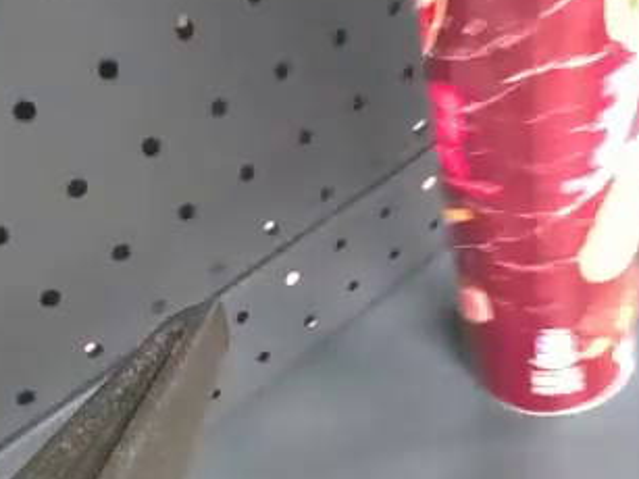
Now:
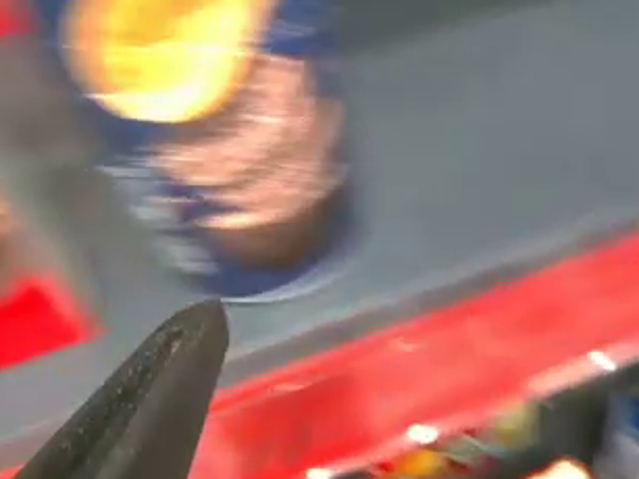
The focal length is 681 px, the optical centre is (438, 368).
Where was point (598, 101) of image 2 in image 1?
out of view
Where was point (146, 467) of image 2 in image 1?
on the gripper
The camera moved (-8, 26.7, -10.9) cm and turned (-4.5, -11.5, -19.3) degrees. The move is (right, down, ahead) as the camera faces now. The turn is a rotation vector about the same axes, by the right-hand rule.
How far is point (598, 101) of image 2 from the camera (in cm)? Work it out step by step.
Same point in image 1: out of view, so can't triangulate
Estimated depth ≈ 25.6 cm
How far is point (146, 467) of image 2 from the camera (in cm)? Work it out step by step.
Same point in image 1: it moves with the camera, so can't triangulate
Estimated depth ≈ 9.2 cm
